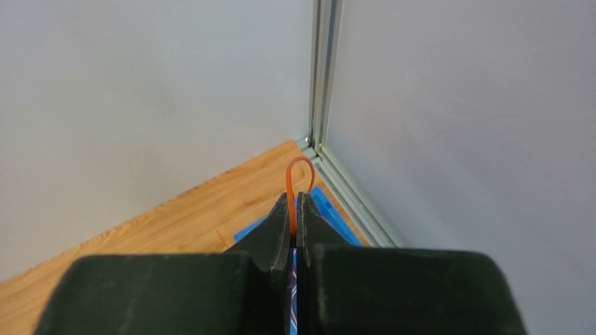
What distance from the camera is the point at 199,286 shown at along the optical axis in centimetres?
3.2

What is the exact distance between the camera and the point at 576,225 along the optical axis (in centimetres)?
26.6

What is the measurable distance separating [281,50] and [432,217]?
0.343m

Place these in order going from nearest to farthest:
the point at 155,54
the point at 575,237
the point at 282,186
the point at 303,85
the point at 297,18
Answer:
the point at 575,237
the point at 155,54
the point at 297,18
the point at 303,85
the point at 282,186

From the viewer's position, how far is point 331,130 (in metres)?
0.630

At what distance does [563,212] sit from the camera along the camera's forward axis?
271 millimetres

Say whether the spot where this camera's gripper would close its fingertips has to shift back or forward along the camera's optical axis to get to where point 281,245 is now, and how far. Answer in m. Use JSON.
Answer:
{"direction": "back", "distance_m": 0.067}

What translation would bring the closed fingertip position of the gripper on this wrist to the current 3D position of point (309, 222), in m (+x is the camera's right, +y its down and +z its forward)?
(0.006, 0.002, -0.047)

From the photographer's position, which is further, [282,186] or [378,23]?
[282,186]

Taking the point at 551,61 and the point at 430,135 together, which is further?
the point at 430,135

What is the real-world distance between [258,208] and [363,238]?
206 millimetres

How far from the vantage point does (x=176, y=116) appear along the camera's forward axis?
44.5 centimetres

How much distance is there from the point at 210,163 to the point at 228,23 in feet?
0.908

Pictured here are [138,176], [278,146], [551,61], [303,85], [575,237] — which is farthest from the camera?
[278,146]

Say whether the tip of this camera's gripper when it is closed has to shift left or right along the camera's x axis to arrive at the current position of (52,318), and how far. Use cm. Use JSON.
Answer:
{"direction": "left", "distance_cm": 2.4}

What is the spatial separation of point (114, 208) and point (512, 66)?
59.1cm

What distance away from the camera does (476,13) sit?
0.257m

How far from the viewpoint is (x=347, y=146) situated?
23.45 inches

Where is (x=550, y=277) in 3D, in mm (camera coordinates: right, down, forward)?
(272, 118, 316)

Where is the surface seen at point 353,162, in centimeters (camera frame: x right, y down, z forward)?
(11.9, -0.9, 60.8)

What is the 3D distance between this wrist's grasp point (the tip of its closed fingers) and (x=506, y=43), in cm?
23.5

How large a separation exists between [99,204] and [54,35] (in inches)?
11.72

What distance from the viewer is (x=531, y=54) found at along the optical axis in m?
0.235

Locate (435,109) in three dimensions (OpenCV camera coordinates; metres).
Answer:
(0.165, -0.067, 0.349)

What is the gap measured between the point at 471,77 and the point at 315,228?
0.277m

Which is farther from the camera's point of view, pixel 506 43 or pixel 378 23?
pixel 378 23

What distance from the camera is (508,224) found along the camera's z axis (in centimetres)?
33.2
